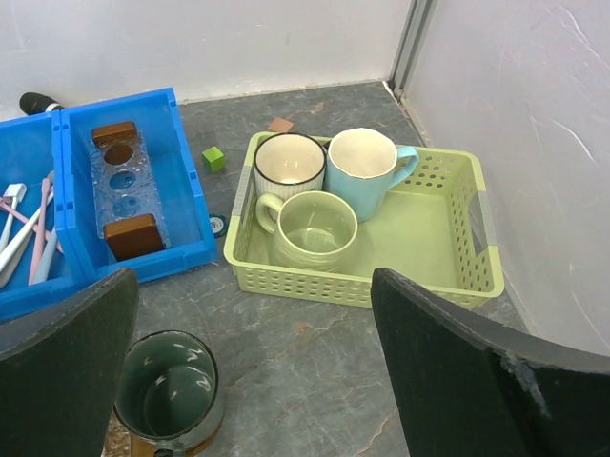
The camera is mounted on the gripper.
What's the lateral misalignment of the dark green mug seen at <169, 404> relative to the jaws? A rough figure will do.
Left by 3 inches.
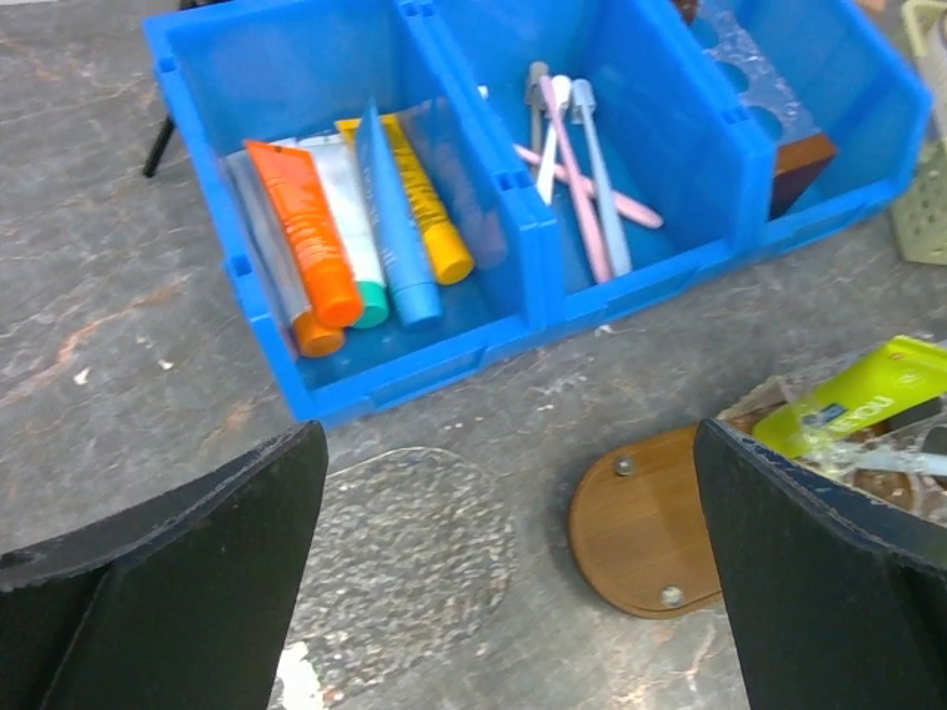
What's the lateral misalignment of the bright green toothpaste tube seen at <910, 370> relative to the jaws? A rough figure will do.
Right by 7 inches.
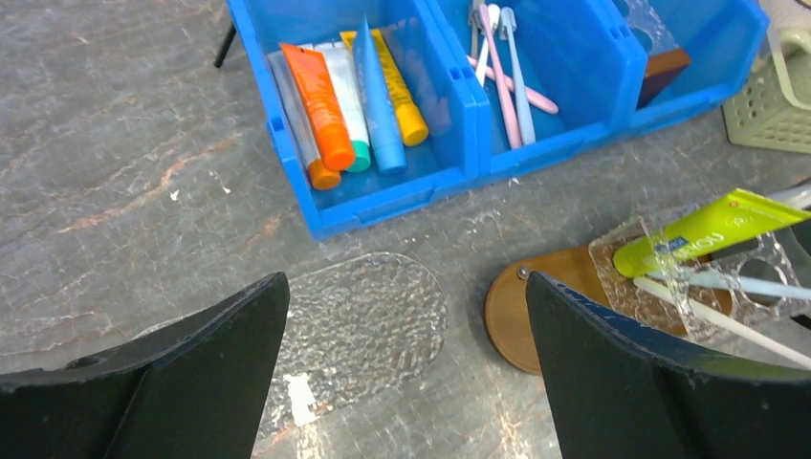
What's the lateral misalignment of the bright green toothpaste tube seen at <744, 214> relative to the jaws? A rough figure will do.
Right by 8 inches.
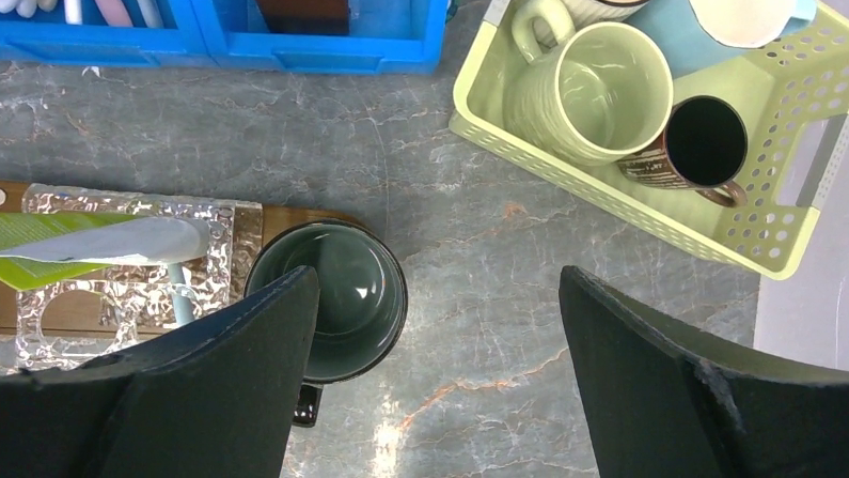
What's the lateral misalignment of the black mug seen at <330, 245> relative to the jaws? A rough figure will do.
Left by 3 inches.
